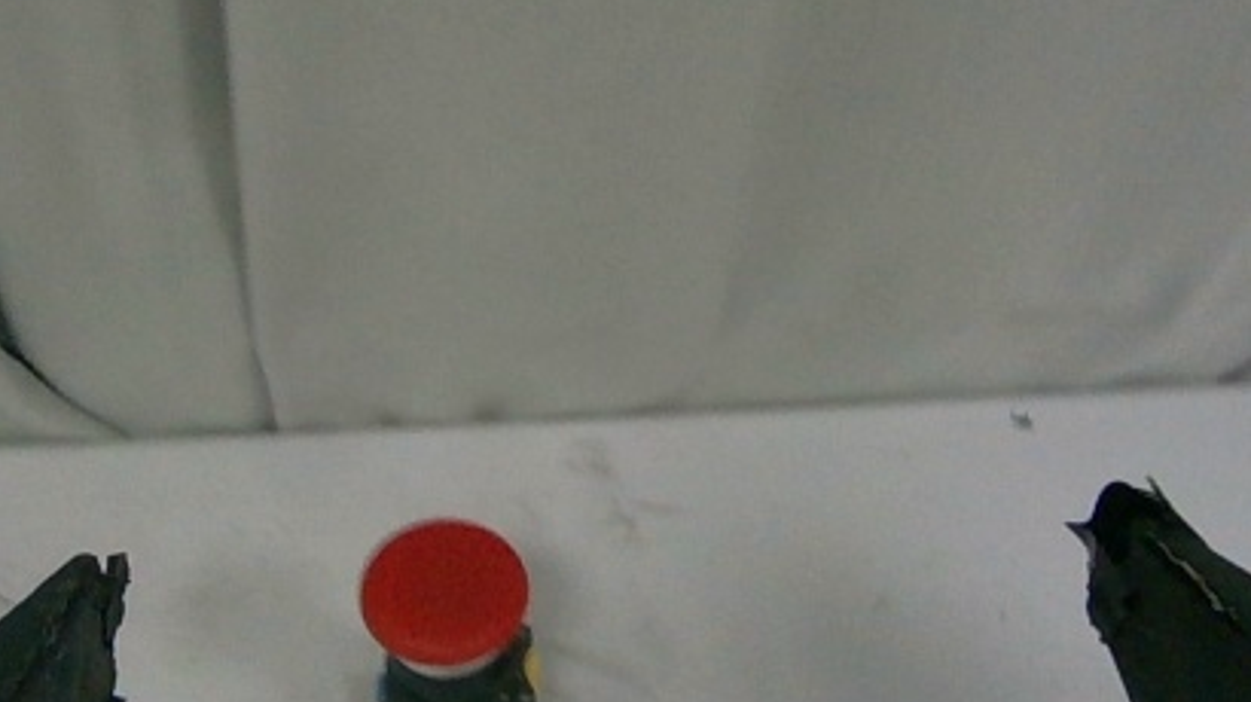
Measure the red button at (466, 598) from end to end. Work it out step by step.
True size ≈ 3.7 cm
Endpoints: (361, 598), (529, 598)
Apparent size = 529 - 361 = 168 px
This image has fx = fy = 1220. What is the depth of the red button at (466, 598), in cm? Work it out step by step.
Distance = focal length × true size / apparent size = 1220 × 3.7 / 168 = 26.9 cm
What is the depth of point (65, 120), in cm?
28.4
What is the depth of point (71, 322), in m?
0.342
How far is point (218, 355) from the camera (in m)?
0.361
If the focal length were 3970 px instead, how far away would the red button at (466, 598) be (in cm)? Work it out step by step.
Distance = focal length × true size / apparent size = 3970 × 3.7 / 168 = 87.4 cm
